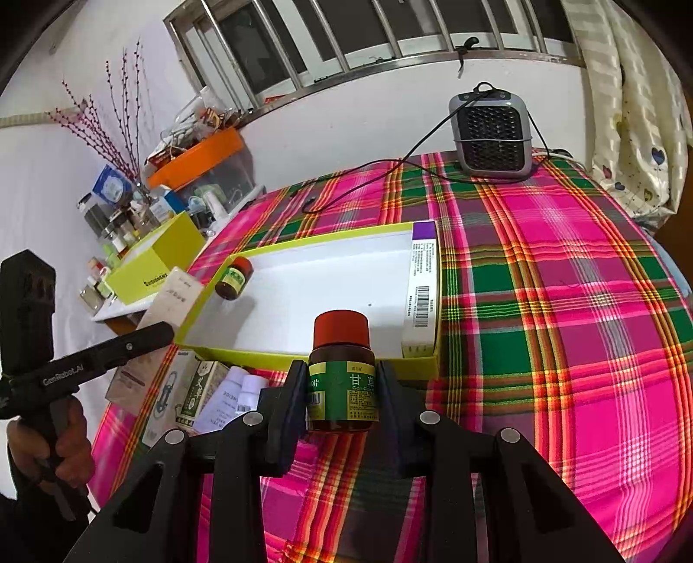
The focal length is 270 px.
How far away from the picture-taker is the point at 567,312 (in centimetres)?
16.0

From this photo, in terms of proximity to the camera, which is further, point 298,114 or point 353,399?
point 298,114

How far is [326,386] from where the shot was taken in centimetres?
10.5

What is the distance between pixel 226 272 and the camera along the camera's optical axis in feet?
1.061

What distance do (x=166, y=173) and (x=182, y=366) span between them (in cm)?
61.6

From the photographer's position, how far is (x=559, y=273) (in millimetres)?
186

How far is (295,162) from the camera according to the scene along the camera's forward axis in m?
0.720

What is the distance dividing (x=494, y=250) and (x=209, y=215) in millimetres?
688

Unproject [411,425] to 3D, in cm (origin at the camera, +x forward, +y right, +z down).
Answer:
(7.7, 2.1, 4.1)

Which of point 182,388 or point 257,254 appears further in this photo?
point 257,254

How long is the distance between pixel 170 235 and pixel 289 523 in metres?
0.540

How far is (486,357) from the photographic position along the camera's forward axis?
0.558 feet

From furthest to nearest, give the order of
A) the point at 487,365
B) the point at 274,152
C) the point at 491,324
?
the point at 274,152 → the point at 491,324 → the point at 487,365

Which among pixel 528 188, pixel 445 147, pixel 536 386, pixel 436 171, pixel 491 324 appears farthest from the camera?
pixel 445 147

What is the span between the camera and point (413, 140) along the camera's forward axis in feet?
1.998

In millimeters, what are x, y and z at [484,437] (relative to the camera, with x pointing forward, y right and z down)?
(70, 46, 46)

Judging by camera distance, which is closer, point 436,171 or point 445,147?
point 436,171

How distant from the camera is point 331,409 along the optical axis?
0.330 feet

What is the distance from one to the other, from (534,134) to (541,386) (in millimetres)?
722

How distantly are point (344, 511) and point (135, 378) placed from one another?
17.5cm

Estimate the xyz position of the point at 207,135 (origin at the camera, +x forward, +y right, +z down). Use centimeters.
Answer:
(52.2, -34.7, -41.1)

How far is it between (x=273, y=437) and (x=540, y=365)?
176mm

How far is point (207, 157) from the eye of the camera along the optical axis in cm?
54.0
